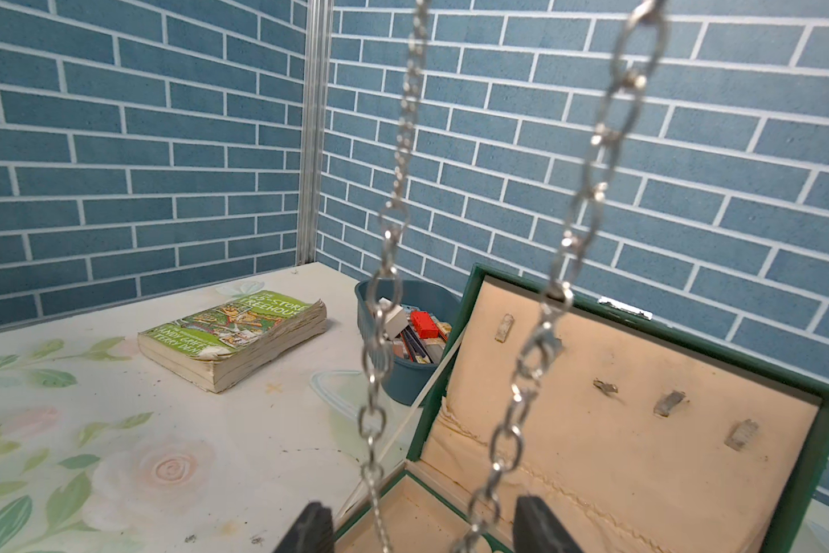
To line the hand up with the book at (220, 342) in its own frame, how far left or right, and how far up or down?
left: 23.8 centimeters / down: 16.9 centimeters
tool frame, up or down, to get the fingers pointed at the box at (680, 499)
down
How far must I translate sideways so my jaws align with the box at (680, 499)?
right: 17.5 centimeters
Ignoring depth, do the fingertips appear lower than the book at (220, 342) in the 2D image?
yes
